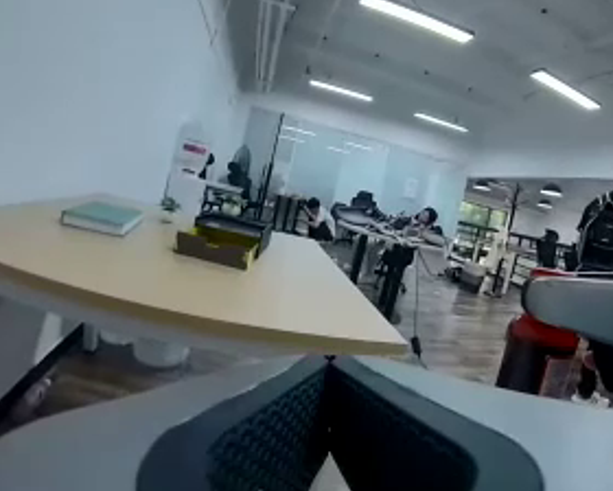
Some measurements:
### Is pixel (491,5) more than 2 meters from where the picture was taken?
yes

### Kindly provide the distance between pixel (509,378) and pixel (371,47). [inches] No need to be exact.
243

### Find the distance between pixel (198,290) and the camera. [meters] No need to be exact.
0.64

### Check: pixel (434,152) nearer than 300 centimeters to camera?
no

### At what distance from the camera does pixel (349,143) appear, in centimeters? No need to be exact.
525

